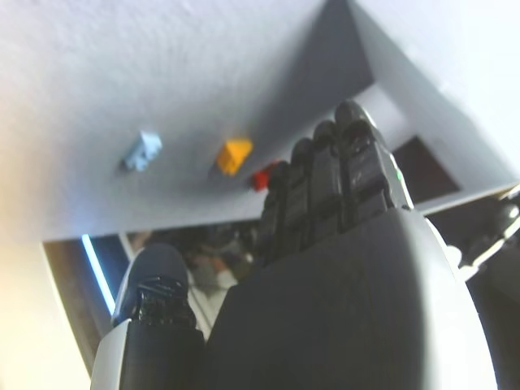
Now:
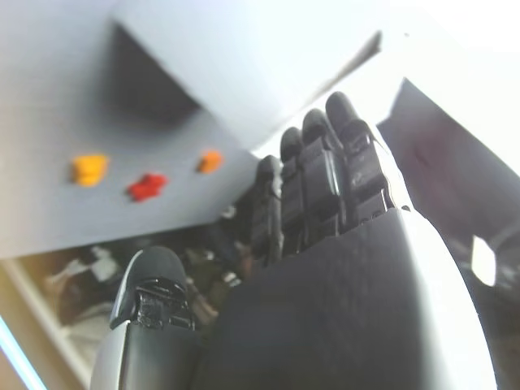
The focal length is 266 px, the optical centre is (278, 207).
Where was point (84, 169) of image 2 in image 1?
[234, 153]
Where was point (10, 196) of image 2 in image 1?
[161, 173]
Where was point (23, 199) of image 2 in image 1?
[169, 177]
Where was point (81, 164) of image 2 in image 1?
[233, 148]
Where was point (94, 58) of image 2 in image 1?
[293, 27]
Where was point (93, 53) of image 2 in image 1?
[295, 20]
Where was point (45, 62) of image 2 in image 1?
[249, 26]
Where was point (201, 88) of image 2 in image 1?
[464, 78]
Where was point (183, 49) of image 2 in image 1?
[442, 22]
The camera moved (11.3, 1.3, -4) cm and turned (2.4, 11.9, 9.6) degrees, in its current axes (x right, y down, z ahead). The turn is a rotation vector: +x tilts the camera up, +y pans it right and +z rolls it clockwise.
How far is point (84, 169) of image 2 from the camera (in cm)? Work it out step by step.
Match in image 1: (234, 153)
Lens distortion: small
With the camera's turn undone = (234, 153) rotated by (-2.4, -11.9, -9.6) degrees = (167, 175)
Disparity in x = 167 - 84 = 83 px
Pixels from centre = 167 - 278 = -111 px
Depth = (focal length * move right - pixels from centre * move ahead) / disparity = (266 * 11.3 - (-111) * (-4)) / 83 = (3005.8 - 444) / 83 = 2561.8 / 83 = 30.9 cm
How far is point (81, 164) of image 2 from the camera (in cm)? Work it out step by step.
Match in image 1: (233, 148)
Lens distortion: small
With the camera's turn undone = (233, 148) rotated by (-2.4, -11.9, -9.6) degrees = (165, 170)
Disparity in x = 165 - 81 = 84 px
Pixels from centre = 165 - 278 = -113 px
Depth = (focal length * move right - pixels from centre * move ahead) / disparity = (266 * 11.3 - (-113) * (-4)) / 84 = (3005.8 - 452) / 84 = 2553.8 / 84 = 30.4 cm
